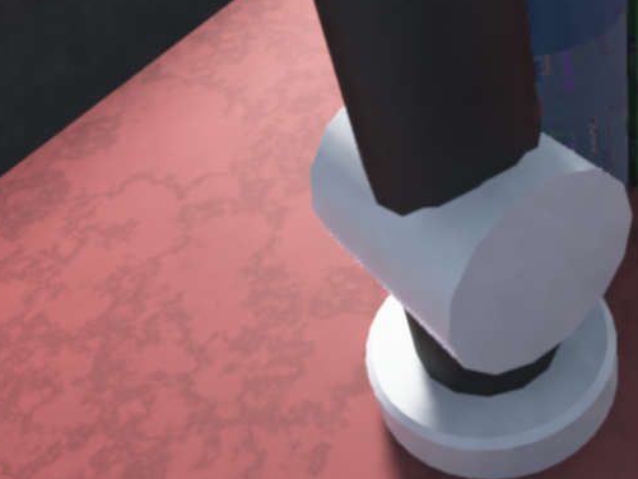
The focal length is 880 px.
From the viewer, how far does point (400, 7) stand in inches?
10.88

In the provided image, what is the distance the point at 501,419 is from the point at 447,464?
0.04 metres

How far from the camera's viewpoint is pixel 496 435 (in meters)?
0.41

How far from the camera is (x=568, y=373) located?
0.42 meters

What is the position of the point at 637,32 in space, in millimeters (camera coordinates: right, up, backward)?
(173, 112, -462)

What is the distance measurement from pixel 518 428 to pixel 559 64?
17.3 cm

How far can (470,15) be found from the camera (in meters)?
0.28

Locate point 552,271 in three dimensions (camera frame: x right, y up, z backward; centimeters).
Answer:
(9.5, -1.3, -35.4)

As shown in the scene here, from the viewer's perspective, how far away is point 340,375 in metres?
0.50

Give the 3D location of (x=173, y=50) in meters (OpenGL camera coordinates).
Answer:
(-0.131, 0.172, -0.806)

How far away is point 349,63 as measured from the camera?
0.31m

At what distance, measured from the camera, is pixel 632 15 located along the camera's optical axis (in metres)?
0.46

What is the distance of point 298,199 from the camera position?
618mm

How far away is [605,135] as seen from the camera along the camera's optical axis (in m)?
0.45
